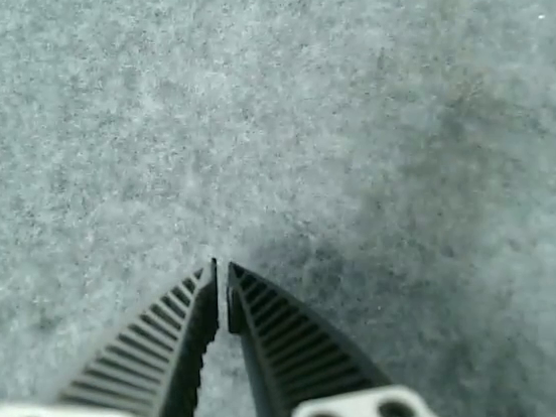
**Question:** How far does the spot at pixel (x=372, y=77) lie from the point of view of this shot?
**Answer:** approximately 6.4 inches

**Question:** The spot at pixel (x=5, y=291) — depth?
**Answer:** approximately 6.2 inches

**Question:** In terms of depth, which comes first from the camera: the spot at pixel (x=289, y=354) or the spot at pixel (x=54, y=81)?
**Answer:** the spot at pixel (x=289, y=354)

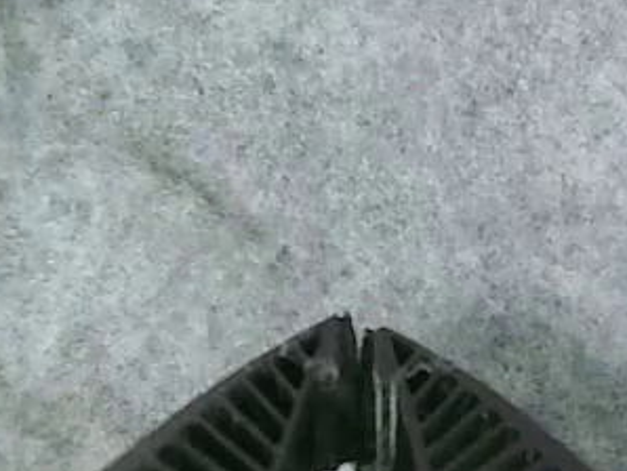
**Question:** How far does the spot at pixel (x=295, y=293) lie from the point of view of this shot?
**Answer:** approximately 6.3 inches

**Question:** The spot at pixel (x=169, y=3) — depth?
**Answer:** approximately 6.9 inches

**Question:** In terms of depth, which comes first from the camera: the spot at pixel (x=596, y=76) or the spot at pixel (x=314, y=333)?
**Answer:** the spot at pixel (x=314, y=333)

